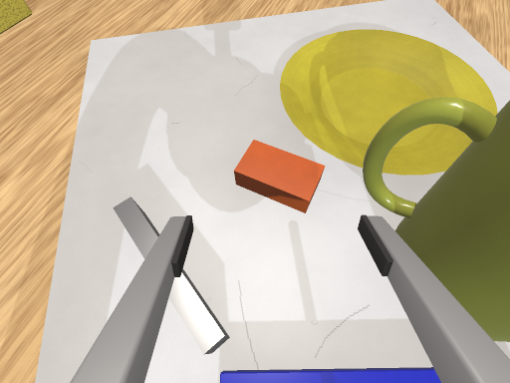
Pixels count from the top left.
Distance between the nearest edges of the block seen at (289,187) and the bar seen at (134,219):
6.2 centimeters
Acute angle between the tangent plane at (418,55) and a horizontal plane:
25 degrees
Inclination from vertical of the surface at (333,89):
90 degrees
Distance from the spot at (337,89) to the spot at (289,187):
12.0 centimeters
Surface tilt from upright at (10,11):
0 degrees
